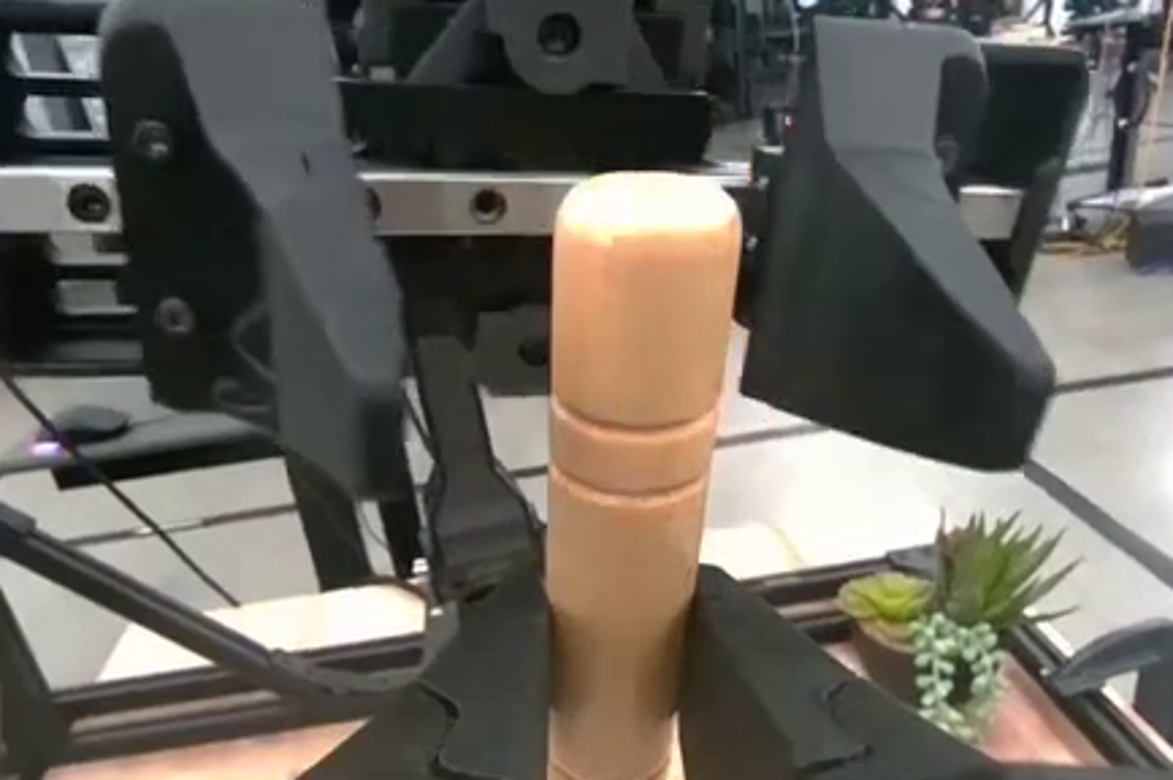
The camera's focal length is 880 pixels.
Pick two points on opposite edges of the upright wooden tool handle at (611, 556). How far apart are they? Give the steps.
Physical size ≈ 1.6 cm
Opposite edges: (545, 554), (696, 559)
Size in pixels = √((696 − 545)² + (559 − 554)²) = 151 px
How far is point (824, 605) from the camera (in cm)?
68.2
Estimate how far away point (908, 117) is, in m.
0.125
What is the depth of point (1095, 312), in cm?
343.1
